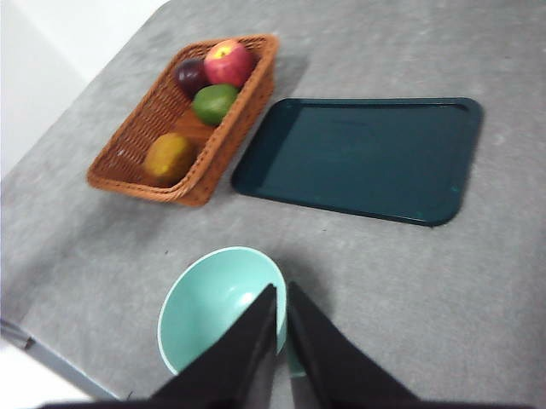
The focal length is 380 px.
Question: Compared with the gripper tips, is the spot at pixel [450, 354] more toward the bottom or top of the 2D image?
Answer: Bottom.

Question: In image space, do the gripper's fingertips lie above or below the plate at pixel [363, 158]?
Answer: Below.

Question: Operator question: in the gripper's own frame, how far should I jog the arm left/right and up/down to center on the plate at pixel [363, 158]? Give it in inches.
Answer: Right: 3.7 in, then down: 1.4 in.

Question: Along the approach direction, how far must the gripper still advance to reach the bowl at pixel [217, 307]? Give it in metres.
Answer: Around 0.211 m.

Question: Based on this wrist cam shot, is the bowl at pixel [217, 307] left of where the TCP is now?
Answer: Yes.

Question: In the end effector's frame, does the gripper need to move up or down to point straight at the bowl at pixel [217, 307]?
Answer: Down.

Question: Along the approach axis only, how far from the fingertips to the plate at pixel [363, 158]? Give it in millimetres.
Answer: Around 312 mm.

